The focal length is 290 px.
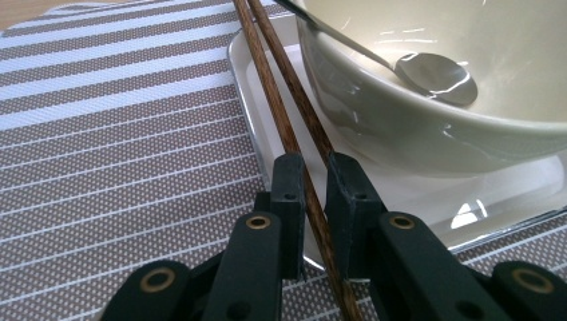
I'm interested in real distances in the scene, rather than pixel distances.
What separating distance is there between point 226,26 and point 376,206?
17.2cm

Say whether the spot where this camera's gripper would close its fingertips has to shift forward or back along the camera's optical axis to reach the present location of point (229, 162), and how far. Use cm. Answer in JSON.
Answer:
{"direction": "forward", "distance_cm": 2.7}

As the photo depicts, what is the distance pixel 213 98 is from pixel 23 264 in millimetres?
110

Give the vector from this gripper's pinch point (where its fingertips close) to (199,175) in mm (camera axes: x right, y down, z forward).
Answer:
(-50, 1, 23)

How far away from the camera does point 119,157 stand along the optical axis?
141 mm

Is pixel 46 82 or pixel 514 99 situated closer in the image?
pixel 514 99

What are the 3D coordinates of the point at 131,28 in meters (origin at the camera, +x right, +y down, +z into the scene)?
(-0.102, -0.088, 0.193)

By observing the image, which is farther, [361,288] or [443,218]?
[443,218]

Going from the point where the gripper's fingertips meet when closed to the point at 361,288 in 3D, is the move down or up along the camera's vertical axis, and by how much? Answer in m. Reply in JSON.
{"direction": "down", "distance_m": 0.037}

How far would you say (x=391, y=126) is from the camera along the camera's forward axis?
0.282 feet

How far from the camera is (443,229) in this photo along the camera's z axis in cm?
12.2

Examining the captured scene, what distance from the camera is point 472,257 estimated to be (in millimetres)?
116

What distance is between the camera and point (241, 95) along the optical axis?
158mm

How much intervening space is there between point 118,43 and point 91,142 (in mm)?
78

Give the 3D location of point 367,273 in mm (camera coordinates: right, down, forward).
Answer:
(22, 29, 74)

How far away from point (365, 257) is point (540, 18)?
13.4cm

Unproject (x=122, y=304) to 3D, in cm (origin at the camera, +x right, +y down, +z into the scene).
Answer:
(-2.7, 2.4, 4.8)

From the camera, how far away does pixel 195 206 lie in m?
0.128

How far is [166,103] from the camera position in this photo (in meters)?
0.159

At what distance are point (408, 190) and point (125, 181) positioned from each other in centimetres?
13.0

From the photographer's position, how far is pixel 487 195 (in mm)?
130

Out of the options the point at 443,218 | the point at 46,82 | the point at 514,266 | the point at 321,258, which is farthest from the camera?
the point at 46,82

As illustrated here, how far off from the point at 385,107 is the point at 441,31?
104 millimetres

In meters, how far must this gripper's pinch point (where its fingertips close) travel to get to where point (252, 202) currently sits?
0.032

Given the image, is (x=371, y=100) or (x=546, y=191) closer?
(x=371, y=100)

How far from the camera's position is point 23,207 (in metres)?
0.127

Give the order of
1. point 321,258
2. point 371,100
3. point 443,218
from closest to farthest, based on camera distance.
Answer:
point 371,100 → point 321,258 → point 443,218
